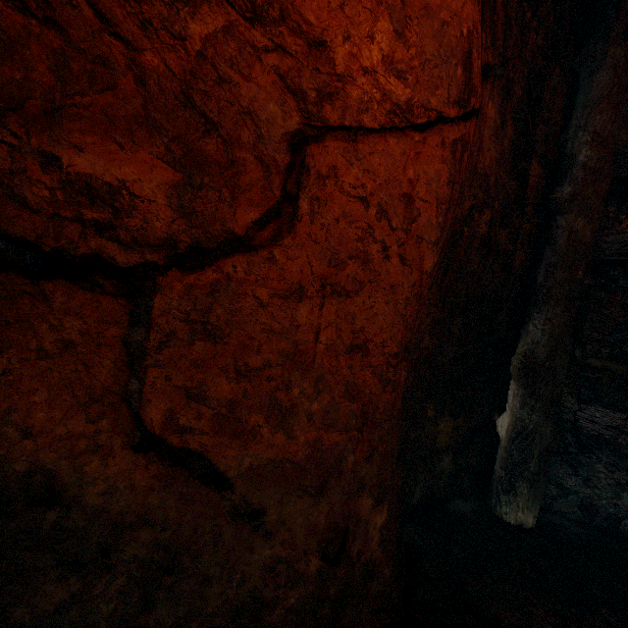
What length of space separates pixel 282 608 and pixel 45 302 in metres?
1.27

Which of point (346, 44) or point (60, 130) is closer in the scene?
point (60, 130)

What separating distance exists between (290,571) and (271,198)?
52.7 inches

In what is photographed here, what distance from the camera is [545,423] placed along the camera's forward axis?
8.13 ft

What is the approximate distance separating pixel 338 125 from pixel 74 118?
90 cm

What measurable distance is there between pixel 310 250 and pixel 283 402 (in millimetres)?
616

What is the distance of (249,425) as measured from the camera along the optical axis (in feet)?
3.78

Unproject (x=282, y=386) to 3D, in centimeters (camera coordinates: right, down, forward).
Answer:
(-12, 28, 122)

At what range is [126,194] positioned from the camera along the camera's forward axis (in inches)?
41.4

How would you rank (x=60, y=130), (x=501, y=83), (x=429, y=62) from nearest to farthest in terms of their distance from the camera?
(x=60, y=130) → (x=429, y=62) → (x=501, y=83)

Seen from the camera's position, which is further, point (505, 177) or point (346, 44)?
point (505, 177)

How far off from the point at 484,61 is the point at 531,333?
6.55 feet

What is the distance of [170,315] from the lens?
43.6 inches

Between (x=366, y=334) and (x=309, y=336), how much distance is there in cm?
28

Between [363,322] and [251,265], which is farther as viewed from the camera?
[363,322]

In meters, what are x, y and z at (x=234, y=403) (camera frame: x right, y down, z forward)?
(-0.29, 0.33, 1.15)

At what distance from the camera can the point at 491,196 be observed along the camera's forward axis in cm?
243

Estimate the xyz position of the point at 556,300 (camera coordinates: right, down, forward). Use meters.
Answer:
(1.94, -0.11, 2.51)

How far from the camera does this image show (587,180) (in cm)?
244

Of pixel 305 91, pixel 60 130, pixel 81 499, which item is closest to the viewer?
pixel 60 130

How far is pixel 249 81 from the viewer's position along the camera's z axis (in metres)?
1.10

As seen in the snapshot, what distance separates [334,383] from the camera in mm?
1329

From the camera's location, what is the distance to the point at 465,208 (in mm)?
2270
